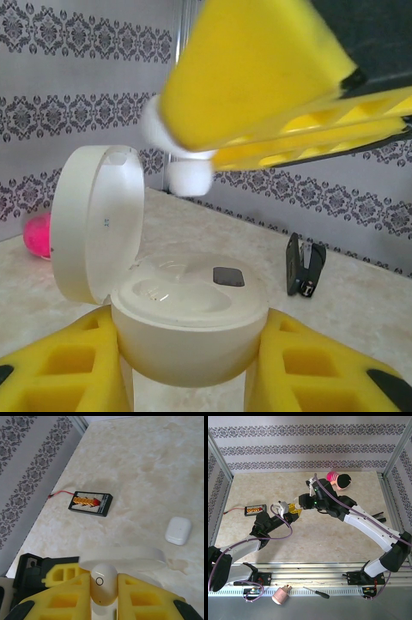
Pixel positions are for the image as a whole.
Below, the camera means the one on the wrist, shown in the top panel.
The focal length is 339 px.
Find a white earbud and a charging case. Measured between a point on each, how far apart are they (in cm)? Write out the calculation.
White earbud: pixel (190, 177), depth: about 8.2 cm
Charging case: pixel (187, 330), depth: about 6.7 cm
Offset across the image: about 3.2 cm
Depth offset = 8.2 - 6.7 = 1.5 cm
Straight-line distance = sqrt(offset across the image^2 + depth offset^2) = sqrt(3.2^2 + 1.5^2) = 3.5 cm
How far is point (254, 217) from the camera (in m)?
0.828
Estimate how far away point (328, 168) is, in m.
0.696
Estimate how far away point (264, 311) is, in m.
0.076
